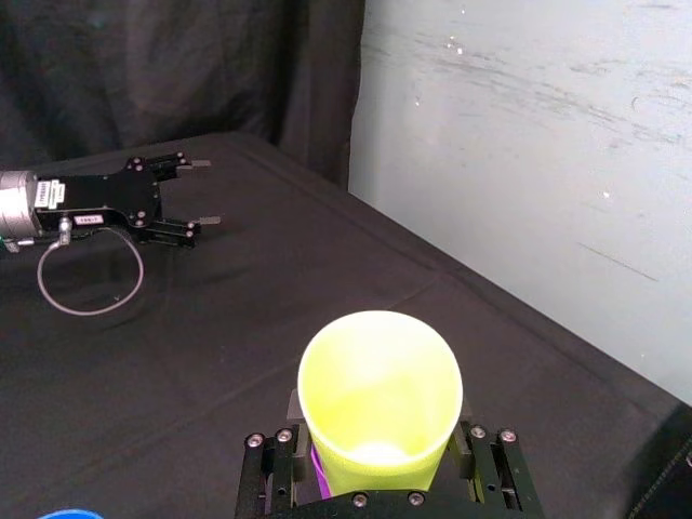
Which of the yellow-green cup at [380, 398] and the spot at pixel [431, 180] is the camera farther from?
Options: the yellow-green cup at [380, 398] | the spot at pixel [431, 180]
the spot at pixel [431, 180]
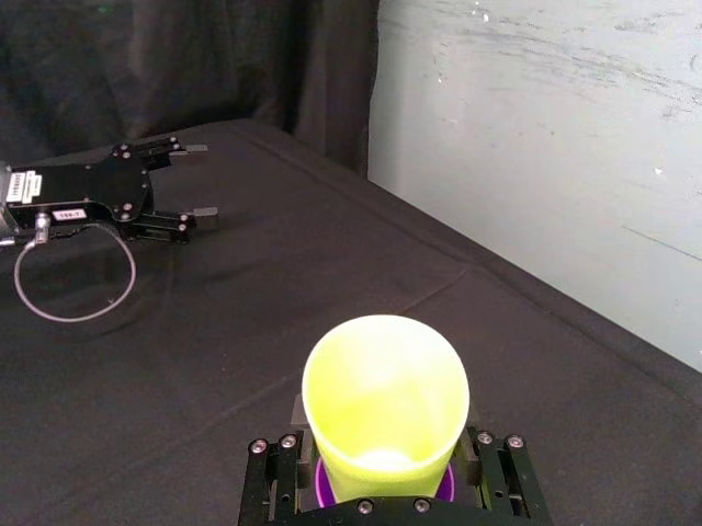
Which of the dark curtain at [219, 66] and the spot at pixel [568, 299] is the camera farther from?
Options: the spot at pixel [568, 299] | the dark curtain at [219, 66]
the dark curtain at [219, 66]
